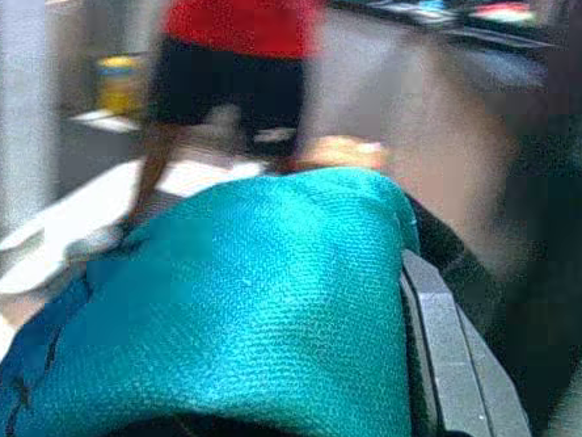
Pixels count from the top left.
Query: Give me the range from the camera to pixel <340, 240>.
Result: Around 8.2 centimeters.
Query: For this image, determine the depth of pixel <253, 235>.
Result: 7.9 centimeters from the camera.
Query: Is the gap between the camera and pixel <291, 352> smaller than 10 centimeters? Write 1 for yes and 0 for no.
Result: 1
Query: How far back from the lens is pixel <168, 351>?
Result: The depth is 6.4 centimeters.
Query: Depth of pixel <273, 336> from the viewer?
Result: Roughly 6.4 centimeters from the viewpoint.
